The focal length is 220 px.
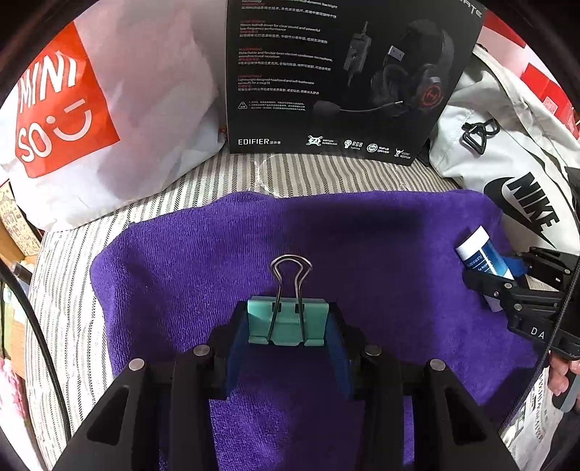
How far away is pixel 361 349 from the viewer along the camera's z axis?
0.074 m

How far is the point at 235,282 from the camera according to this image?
0.128 m

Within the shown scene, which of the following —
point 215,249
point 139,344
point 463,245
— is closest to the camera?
point 139,344

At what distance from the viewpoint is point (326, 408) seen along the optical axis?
101 millimetres

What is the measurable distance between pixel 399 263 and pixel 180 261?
0.486ft

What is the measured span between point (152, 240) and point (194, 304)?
1.74 inches

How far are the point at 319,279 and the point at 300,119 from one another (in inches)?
5.30

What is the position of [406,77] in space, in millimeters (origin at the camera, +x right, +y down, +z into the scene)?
(102, -147, 124)

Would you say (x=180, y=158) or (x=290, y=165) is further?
(x=290, y=165)

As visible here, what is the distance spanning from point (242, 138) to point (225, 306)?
14.5 cm

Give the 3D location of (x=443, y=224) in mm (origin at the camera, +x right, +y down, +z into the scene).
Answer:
(141, -24, 161)

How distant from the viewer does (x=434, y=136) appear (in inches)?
7.82

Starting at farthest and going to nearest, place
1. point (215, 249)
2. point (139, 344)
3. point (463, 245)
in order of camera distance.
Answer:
point (463, 245), point (215, 249), point (139, 344)

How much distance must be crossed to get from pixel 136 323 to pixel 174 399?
0.210 ft

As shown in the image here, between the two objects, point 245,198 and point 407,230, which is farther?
point 407,230

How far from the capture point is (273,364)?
0.112m

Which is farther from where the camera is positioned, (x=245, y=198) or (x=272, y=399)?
(x=245, y=198)

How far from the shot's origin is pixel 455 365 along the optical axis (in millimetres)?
115

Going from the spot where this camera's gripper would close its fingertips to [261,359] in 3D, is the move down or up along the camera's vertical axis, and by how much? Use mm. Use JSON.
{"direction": "down", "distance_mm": 25}

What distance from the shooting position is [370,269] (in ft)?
0.477

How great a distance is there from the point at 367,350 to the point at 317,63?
183mm

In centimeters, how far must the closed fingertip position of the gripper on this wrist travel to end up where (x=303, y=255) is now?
3.6

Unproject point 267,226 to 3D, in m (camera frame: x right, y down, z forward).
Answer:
(-0.011, -0.014, 0.126)

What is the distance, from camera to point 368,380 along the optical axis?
2.42 inches

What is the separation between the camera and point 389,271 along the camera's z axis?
14.6cm

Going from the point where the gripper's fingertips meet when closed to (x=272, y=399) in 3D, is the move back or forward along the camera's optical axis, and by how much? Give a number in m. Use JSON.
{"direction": "back", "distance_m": 0.029}

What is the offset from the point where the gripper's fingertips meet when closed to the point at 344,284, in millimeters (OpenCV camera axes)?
(38, -14, 8)
